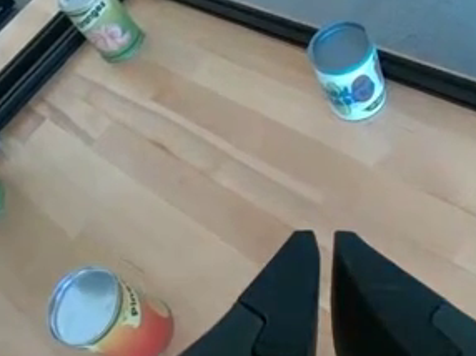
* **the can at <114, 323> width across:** 0.06 m
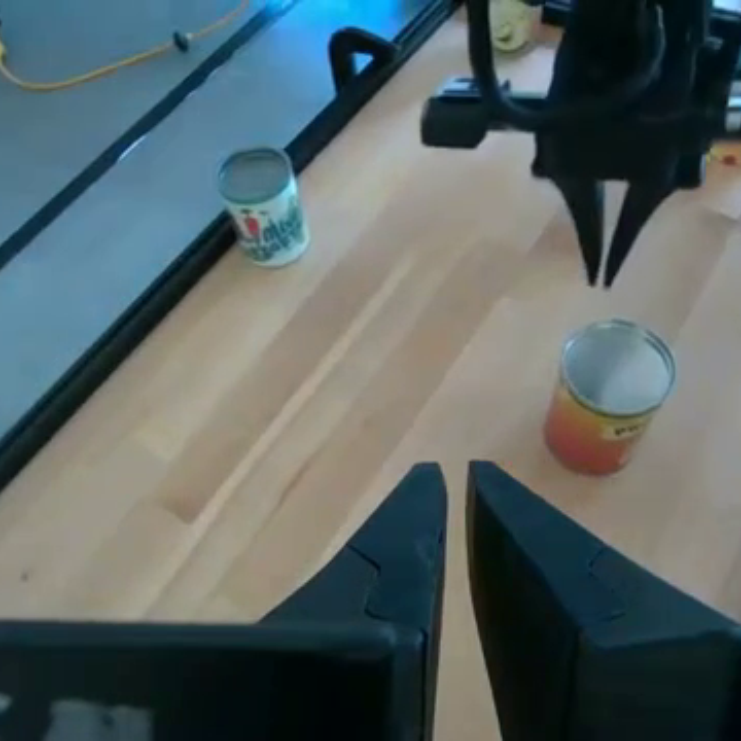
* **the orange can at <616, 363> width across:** 0.06 m
